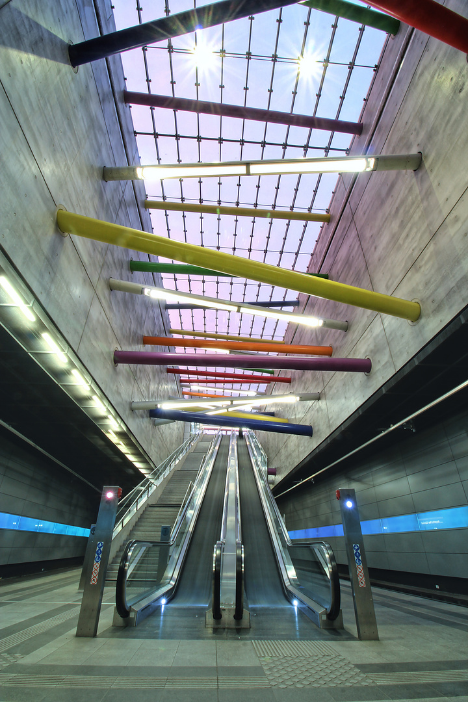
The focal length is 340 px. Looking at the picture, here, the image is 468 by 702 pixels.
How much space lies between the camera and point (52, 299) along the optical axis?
270 inches

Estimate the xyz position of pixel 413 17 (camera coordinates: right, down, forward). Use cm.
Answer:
(271, -503, 512)

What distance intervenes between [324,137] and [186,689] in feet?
52.2

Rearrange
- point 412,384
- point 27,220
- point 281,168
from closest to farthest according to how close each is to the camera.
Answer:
point 27,220, point 281,168, point 412,384

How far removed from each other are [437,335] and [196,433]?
26507 mm

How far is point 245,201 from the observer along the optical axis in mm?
16031

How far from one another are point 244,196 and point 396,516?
14359mm

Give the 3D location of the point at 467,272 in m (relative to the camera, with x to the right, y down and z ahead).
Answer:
(4.10, -1.38, 5.98)

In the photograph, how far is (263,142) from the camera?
546 inches

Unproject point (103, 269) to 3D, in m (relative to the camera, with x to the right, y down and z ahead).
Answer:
(-3.77, -2.36, 9.81)

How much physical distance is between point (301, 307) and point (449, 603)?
12403mm

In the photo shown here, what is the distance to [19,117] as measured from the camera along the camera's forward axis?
5.57 m

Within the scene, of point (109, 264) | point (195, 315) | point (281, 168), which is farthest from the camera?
point (195, 315)

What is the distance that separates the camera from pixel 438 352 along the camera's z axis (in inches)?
275

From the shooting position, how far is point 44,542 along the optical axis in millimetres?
14180

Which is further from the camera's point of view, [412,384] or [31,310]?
[412,384]

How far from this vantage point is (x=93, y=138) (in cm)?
863

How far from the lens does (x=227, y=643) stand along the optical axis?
4.42m

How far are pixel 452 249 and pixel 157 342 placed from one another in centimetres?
1073

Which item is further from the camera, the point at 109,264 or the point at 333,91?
the point at 333,91

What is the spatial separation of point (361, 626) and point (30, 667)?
4.05 meters

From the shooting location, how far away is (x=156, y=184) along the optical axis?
15.5 metres

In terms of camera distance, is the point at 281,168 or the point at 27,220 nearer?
the point at 27,220
